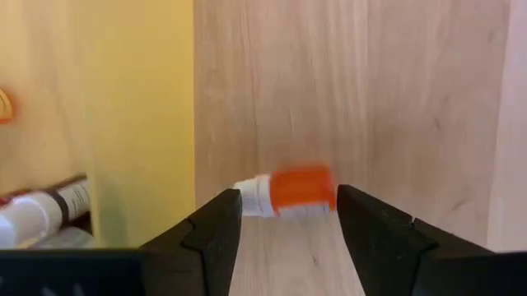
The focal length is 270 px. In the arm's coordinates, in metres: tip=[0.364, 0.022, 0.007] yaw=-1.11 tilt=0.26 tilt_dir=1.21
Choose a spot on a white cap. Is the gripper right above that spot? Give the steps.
White cap: pixel (253, 196)
Where the gripper would land: (290, 194)
Error right in the image ≈ -0.015 m
Error up in the image ≈ 0.000 m
Image right, in the arm's axes = (cos(yaw), sin(yaw)) = (cos(-1.11), sin(-1.11)) = (0.445, -0.896)
Image up, in the arm's axes = (-sin(yaw), cos(yaw)) = (0.896, 0.445)
Move = error right × image right + error up × image up = -0.015 × (0.445, -0.896) + 0.000 × (0.896, 0.445) = (-0.007, 0.013) m
Goal = tip + move = (0.364, 0.022) + (-0.007, 0.013) = (0.357, 0.035) m
Distance to move = √((-0.007)² + 0.013²) = 0.015 m
Lined up (within 0.02 m)? 0.015 < 0.02, so yes
